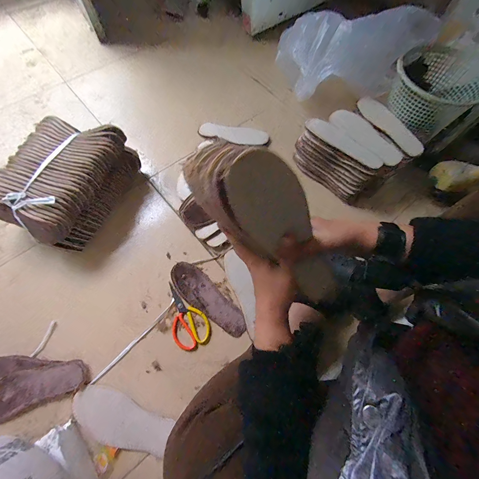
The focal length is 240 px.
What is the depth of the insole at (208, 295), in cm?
61.9
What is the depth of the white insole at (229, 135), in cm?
82.7
